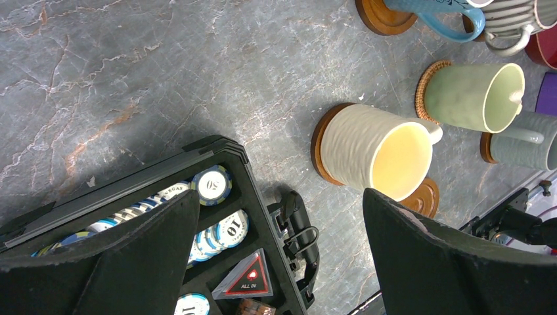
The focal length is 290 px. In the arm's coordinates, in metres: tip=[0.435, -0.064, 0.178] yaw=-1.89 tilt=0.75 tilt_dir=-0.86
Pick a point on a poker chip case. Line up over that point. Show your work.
Poker chip case: pixel (64, 216)
Spot straight below the gripper: (223, 149)
Gap right in the image ≈ -0.122 m
Gap up in the image ≈ -0.038 m
Image right, in the arm's axes = (cos(yaw), sin(yaw)) = (cos(-1.89), sin(-1.89)) = (-0.314, -0.949)
Image up, in the arm's axes = (-sin(yaw), cos(yaw)) = (0.949, -0.314)
Move = gap right * image right + gap up * image up = -0.122 * (-0.314, -0.949) + (-0.038) * (0.949, -0.314) = (0.002, 0.128) m
Target = tip + move = (0.435, -0.064) + (0.002, 0.128) = (0.437, 0.064) m
Distance to move = sqrt(0.002^2 + 0.128^2) = 0.128 m
Lined up before the move (within 0.02 m)? 0.128 >= 0.02, so no
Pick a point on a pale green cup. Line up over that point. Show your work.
Pale green cup: pixel (474, 92)
Spot straight below the gripper: (223, 149)
Gap right in the image ≈ 0.307 m
Gap up in the image ≈ 0.045 m
Image right, in the arm's axes = (cos(yaw), sin(yaw)) = (cos(-1.89), sin(-1.89)) = (-0.314, -0.949)
Image up, in the arm's axes = (-sin(yaw), cos(yaw)) = (0.949, -0.314)
Move = gap right * image right + gap up * image up = 0.307 * (-0.314, -0.949) + 0.045 * (0.949, -0.314) = (-0.054, -0.305) m
Target = tip + move = (0.435, -0.064) + (-0.054, -0.305) = (0.381, -0.369) m
Distance to move = sqrt((-0.054)^2 + (-0.305)^2) = 0.310 m
Lined up before the move (within 0.02 m)? 0.310 >= 0.02, so no
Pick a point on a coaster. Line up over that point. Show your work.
Coaster: pixel (439, 65)
Spot straight below the gripper: (223, 149)
Gap right in the image ≈ 0.340 m
Gap up in the image ≈ 0.082 m
Image right, in the arm's axes = (cos(yaw), sin(yaw)) = (cos(-1.89), sin(-1.89)) = (-0.314, -0.949)
Image up, in the arm's axes = (-sin(yaw), cos(yaw)) = (0.949, -0.314)
Move = gap right * image right + gap up * image up = 0.340 * (-0.314, -0.949) + 0.082 * (0.949, -0.314) = (-0.029, -0.348) m
Target = tip + move = (0.435, -0.064) + (-0.029, -0.348) = (0.406, -0.412) m
Distance to move = sqrt((-0.029)^2 + (-0.348)^2) = 0.349 m
Lined up before the move (within 0.02 m)? 0.349 >= 0.02, so no
